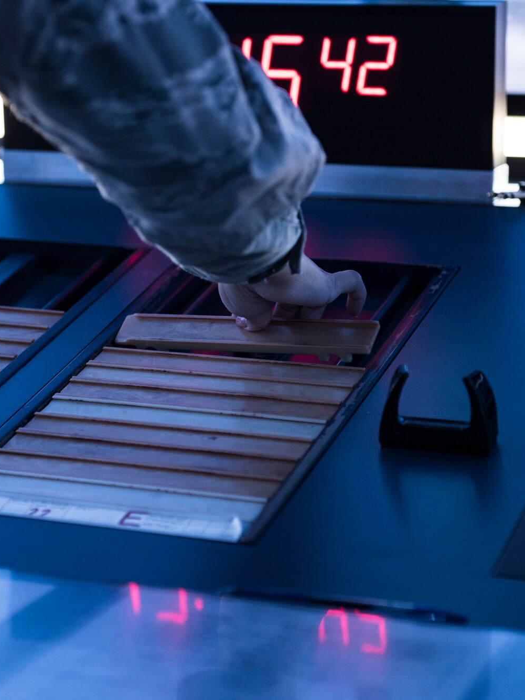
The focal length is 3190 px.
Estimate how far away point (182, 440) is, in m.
2.322
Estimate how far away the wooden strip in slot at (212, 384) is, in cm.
239.1
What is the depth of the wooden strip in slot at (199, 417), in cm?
234.4
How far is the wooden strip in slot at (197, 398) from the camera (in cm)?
236.9
